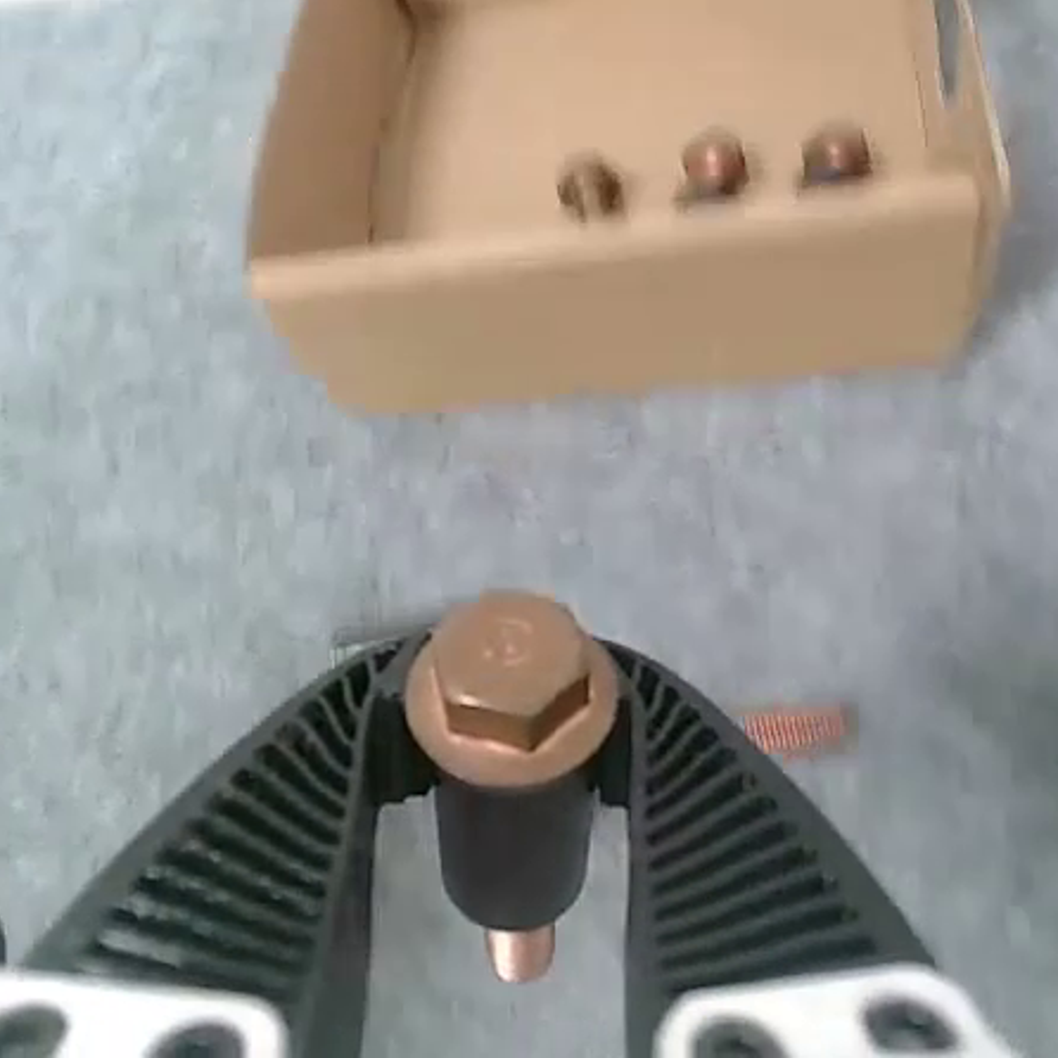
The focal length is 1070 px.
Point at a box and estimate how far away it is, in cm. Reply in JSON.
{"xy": [468, 51], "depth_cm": 40.3}
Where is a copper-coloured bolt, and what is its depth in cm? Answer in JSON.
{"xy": [836, 155], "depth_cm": 31.8}
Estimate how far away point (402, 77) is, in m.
0.40
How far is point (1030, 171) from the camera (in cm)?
32.2
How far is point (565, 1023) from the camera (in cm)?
24.4
